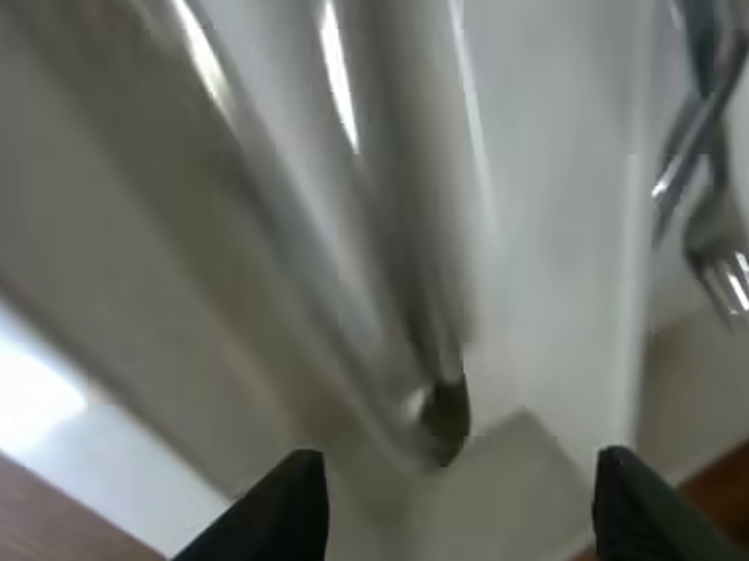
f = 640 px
To center on the fork at (712,198), the arm must translate right.
Aligning the TCP with the blurred silver handle at (396,296) requires a shift to the left.
The distance between the camera and the fork at (712,198) comes out to 22.7 cm.
The blurred silver handle at (396,296) lies ahead of the gripper tips, along the gripper axis, by 8.8 cm.
